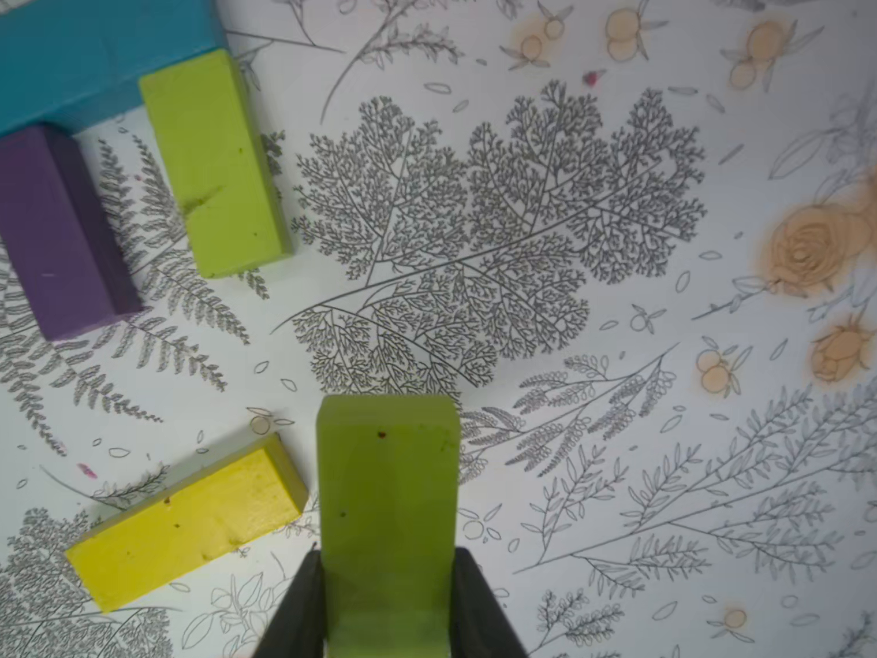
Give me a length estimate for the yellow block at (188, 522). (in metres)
About 0.091 m
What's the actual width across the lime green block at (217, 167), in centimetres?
About 3.2 cm
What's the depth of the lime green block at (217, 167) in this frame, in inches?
About 4.9 in
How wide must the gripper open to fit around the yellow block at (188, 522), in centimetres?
About 3.0 cm
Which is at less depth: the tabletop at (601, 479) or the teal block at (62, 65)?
The teal block
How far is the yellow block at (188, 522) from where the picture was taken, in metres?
About 0.145 m
